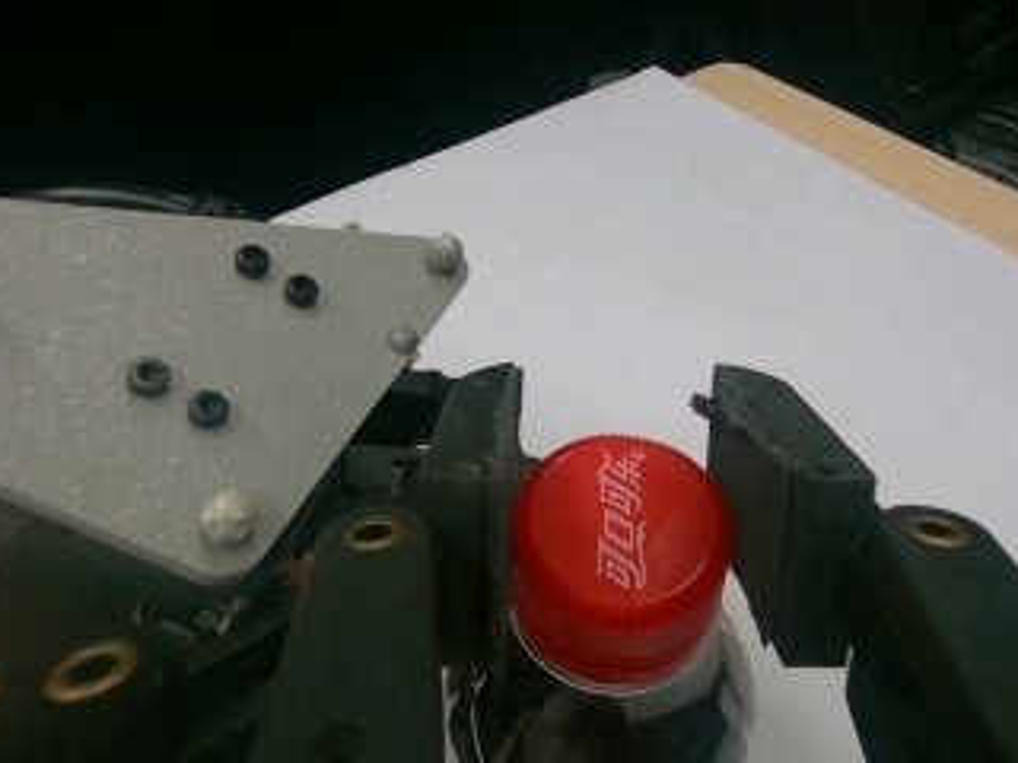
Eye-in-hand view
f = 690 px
- the red ridged screw cap at (615, 551) span across: 0.028 m
